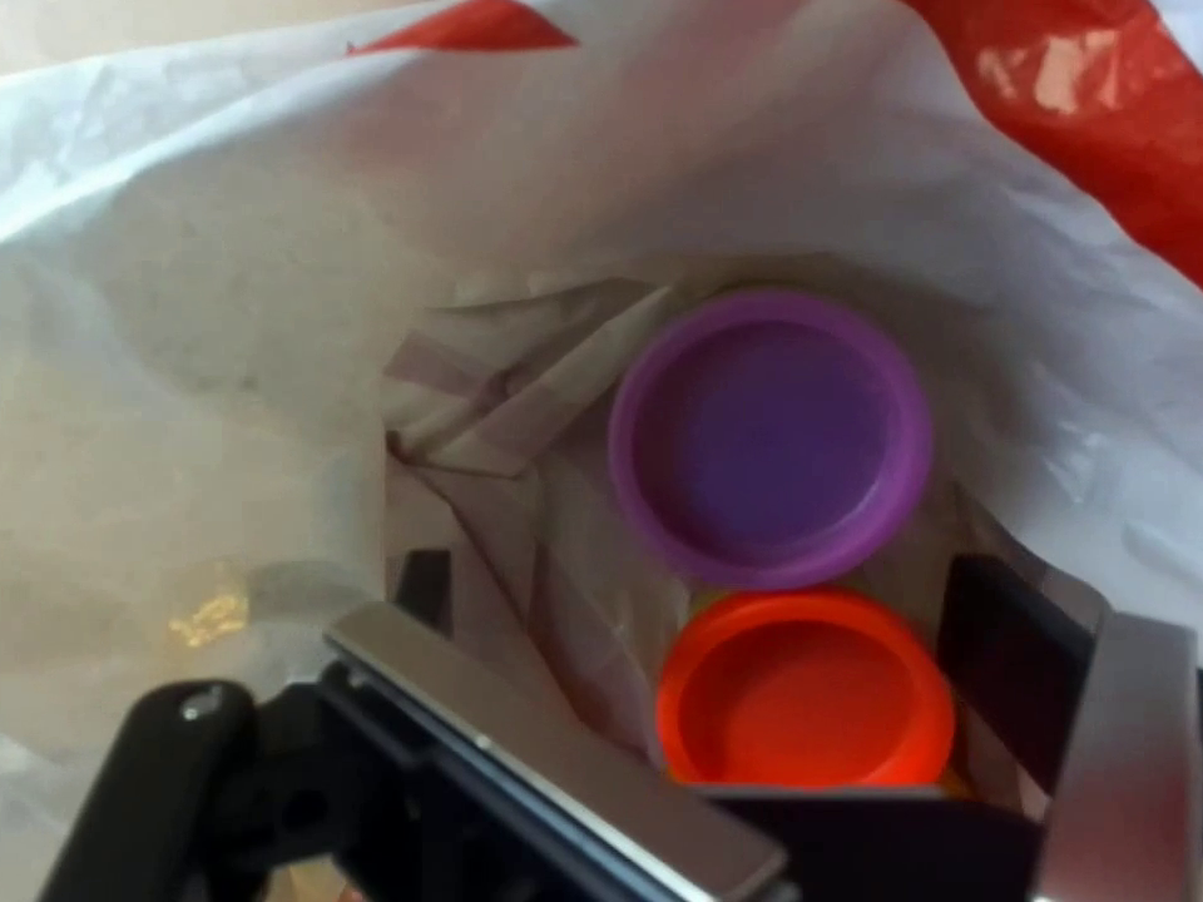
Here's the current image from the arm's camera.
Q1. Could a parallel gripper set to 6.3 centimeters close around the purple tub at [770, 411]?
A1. yes

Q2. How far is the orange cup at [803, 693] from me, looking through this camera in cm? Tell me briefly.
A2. I'd say 16.6 centimeters.

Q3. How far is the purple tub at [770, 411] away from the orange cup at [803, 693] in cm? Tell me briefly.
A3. approx 5.5 centimeters

